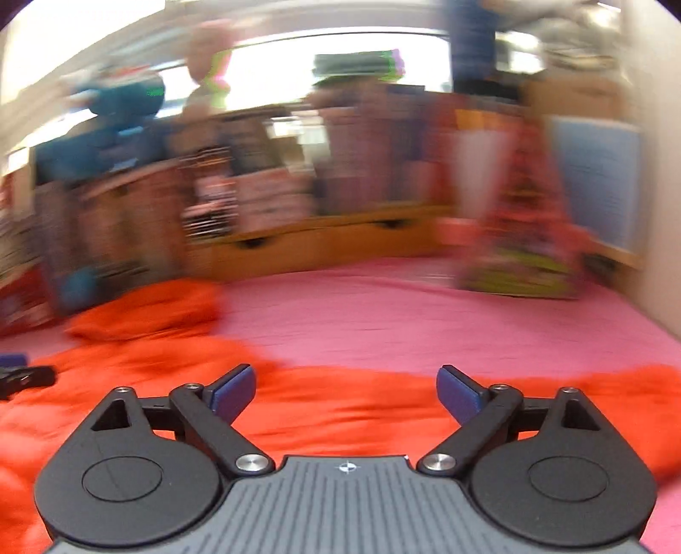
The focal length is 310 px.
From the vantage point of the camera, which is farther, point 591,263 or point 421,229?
point 421,229

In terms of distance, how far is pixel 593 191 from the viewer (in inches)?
13.15

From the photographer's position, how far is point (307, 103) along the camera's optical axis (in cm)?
45.9

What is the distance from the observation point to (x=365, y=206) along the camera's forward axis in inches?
20.45

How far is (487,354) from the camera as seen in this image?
279 millimetres

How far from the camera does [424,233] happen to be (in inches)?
20.70

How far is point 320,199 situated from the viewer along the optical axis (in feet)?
1.69

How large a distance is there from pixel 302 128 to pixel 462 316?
387 millimetres

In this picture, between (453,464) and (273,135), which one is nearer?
(453,464)

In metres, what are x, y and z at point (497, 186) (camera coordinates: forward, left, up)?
(0.345, -0.183, 0.130)

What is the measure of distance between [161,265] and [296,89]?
1.326ft

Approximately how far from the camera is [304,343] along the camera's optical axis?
13.19 inches

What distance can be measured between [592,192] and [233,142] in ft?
1.91

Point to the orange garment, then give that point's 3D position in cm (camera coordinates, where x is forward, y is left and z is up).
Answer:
[341,418], at (20.0, 0.4, -8.2)

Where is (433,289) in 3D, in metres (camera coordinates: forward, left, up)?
(0.402, -0.111, 0.005)

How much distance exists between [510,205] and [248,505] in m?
0.41

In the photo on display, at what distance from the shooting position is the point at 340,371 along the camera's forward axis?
23.5cm

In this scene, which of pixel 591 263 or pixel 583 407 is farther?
pixel 591 263
